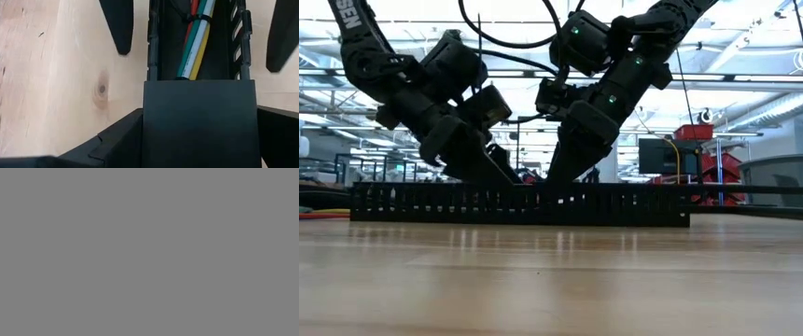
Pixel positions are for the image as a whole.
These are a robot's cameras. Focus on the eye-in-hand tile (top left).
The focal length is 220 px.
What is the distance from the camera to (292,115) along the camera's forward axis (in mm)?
73

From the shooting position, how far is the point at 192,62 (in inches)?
5.16

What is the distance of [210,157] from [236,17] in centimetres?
7.8

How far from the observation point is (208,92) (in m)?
0.095

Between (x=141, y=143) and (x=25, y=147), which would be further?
(x=25, y=147)

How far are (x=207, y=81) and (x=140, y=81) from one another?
6.6 cm

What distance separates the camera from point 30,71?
168 millimetres

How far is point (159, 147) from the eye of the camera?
9.4 centimetres

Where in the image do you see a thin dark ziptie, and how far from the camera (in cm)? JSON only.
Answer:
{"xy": [196, 18], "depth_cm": 13.9}

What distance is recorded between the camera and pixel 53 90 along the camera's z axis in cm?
16.2

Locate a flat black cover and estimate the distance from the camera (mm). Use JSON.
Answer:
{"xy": [200, 136], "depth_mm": 92}

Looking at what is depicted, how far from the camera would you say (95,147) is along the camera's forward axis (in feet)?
0.216

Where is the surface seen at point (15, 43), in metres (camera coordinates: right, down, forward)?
(-0.098, -0.030, 0.175)

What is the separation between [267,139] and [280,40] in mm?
47

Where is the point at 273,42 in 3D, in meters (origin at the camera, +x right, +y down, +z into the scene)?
(0.063, -0.021, 0.104)

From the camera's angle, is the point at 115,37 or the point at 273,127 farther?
the point at 115,37

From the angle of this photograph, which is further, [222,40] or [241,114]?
[222,40]

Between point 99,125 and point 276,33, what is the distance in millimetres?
120

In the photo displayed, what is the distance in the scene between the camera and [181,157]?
91 millimetres
